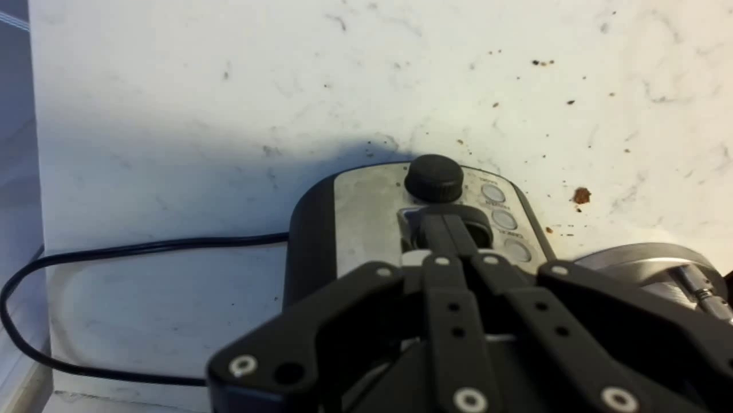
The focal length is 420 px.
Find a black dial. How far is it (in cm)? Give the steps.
Location: (433, 179)
Edges: (406, 175), (462, 181)
Apparent size = sqrt((462 - 406)**2 + (181 - 175)**2) = 56 px
True size ~ 2.6 cm
Distance from the camera = focal length * true size / apparent size = 420 * 2.6 / 56 = 19.5 cm
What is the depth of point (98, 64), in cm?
20.3
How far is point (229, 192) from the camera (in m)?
0.252
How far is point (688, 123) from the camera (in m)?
0.237
